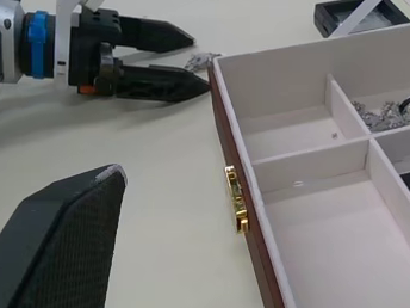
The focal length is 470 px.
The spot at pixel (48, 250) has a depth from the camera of 6.7 cm.
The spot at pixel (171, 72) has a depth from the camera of 36.4 cm.
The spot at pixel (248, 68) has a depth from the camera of 31.2 cm.
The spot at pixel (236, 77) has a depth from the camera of 31.4 cm.
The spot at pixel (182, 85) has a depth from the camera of 36.6 cm.
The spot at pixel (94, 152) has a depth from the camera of 34.3 cm.
